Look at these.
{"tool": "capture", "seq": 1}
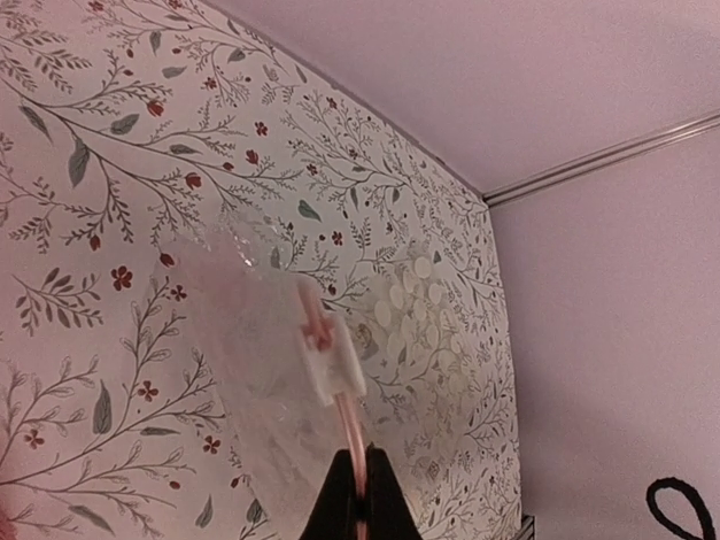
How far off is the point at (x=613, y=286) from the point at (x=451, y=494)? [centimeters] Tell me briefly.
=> About 52.3 cm apart.
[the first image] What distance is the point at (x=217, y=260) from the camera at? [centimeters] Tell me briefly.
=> Somewhere near 30.2 cm.
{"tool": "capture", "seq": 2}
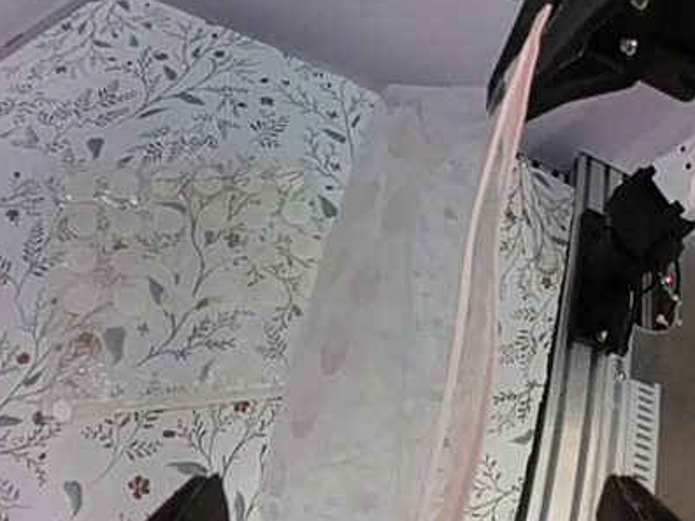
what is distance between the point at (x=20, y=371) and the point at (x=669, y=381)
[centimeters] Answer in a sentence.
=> I'd say 61.9 cm.
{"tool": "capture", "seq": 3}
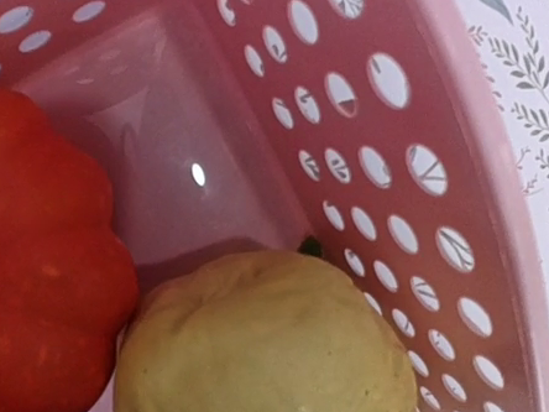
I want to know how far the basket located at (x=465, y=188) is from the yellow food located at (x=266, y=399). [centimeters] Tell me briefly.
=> Around 4.5 cm, point to point.
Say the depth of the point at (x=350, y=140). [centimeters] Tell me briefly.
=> Close to 8.0 cm.
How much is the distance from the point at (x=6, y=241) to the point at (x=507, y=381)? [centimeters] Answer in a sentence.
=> That's roughly 9.5 cm.
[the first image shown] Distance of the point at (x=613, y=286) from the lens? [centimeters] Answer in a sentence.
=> I'd say 68.2 cm.
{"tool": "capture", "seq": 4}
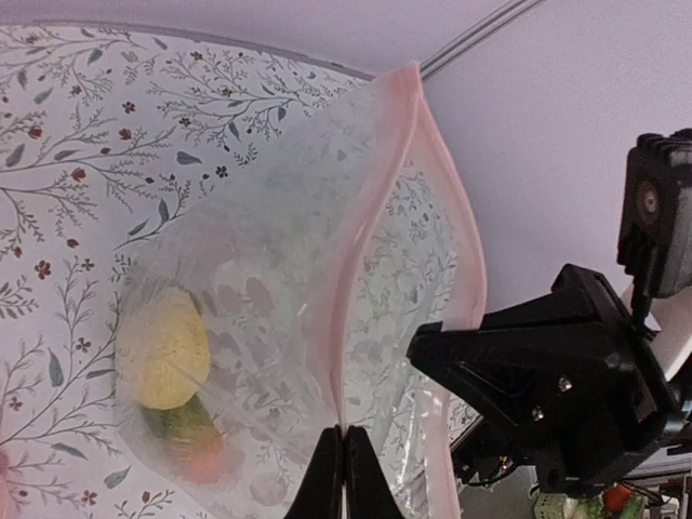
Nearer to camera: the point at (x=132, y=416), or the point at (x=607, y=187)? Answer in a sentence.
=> I'd say the point at (x=132, y=416).
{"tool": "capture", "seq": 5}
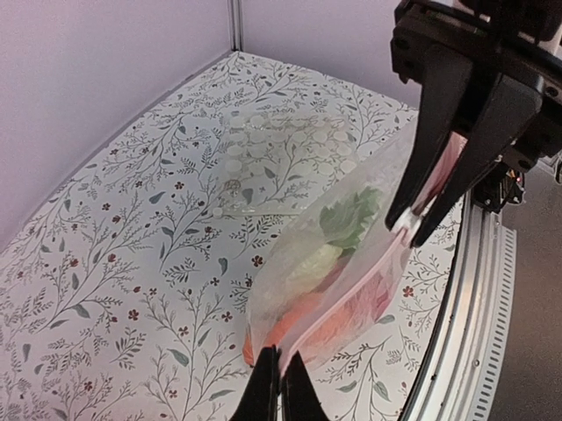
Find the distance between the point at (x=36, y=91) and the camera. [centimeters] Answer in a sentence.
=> Its depth is about 39.1 cm.
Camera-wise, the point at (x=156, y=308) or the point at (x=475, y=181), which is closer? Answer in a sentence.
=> The point at (x=475, y=181) is nearer.
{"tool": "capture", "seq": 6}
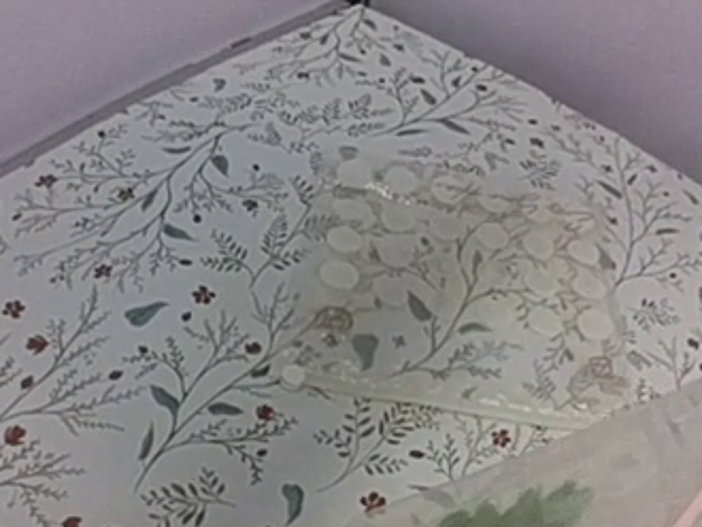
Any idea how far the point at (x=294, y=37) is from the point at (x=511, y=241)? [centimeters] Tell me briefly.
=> Approximately 37.6 cm.
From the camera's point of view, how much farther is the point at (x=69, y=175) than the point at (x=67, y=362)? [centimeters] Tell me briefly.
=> Around 13.3 cm, I think.
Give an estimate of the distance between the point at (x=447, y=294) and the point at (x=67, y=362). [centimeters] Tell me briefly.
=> About 28.9 cm apart.
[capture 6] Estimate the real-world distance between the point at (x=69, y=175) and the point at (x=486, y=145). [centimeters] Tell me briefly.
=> About 40.1 cm.
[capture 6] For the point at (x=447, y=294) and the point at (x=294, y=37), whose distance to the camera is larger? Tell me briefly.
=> The point at (x=294, y=37), I'd say.
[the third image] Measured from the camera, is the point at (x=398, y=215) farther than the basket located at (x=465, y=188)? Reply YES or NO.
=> YES
